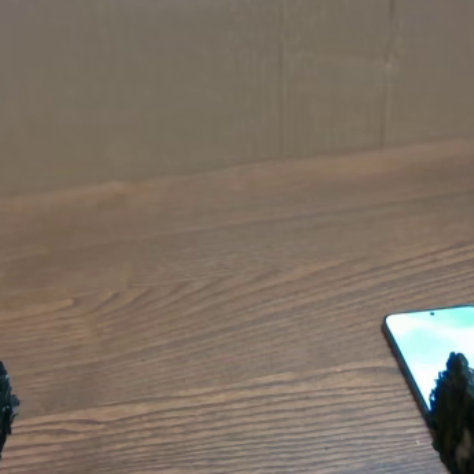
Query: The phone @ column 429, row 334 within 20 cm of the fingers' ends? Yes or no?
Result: no
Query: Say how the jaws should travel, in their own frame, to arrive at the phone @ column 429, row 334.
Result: right: 14.1 cm, down: 13.4 cm and forward: 17.9 cm
